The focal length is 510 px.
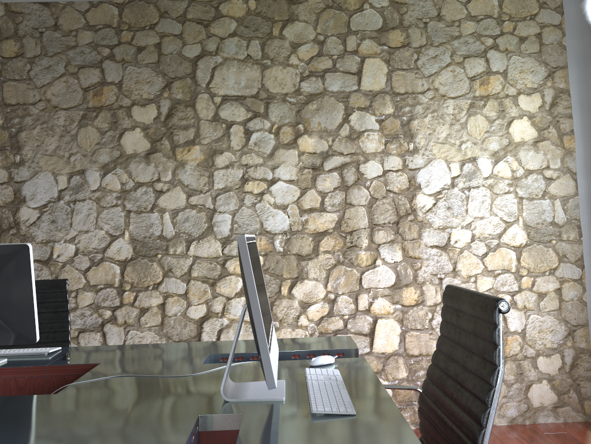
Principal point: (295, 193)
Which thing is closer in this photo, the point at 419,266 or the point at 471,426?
the point at 471,426

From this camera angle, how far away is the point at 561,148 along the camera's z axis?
10.9 feet

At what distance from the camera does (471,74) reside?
11.0 feet

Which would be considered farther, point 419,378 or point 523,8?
point 523,8

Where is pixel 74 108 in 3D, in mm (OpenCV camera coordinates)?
(-1415, -540, 3276)

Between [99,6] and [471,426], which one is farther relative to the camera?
[99,6]

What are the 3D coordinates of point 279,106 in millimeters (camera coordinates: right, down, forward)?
(-106, -559, 3301)

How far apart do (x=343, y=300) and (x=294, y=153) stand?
979mm

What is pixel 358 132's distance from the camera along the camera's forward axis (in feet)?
10.8

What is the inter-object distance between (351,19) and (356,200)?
1.19 m

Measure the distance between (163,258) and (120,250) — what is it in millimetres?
273

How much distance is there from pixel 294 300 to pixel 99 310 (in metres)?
1.21

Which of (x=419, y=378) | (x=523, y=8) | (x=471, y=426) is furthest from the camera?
(x=523, y=8)

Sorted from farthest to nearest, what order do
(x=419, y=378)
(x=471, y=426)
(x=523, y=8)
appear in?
(x=523, y=8) → (x=419, y=378) → (x=471, y=426)

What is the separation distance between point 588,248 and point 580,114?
88 cm

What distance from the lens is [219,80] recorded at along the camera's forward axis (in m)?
3.31

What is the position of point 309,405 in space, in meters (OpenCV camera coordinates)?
(0.04, 0.59, 1.44)

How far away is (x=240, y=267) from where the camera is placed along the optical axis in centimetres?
142

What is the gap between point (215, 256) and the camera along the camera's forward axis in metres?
3.22

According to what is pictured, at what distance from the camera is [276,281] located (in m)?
3.21

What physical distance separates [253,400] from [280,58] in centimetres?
236

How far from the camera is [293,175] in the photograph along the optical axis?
129 inches

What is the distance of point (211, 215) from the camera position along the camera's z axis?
3.24 metres
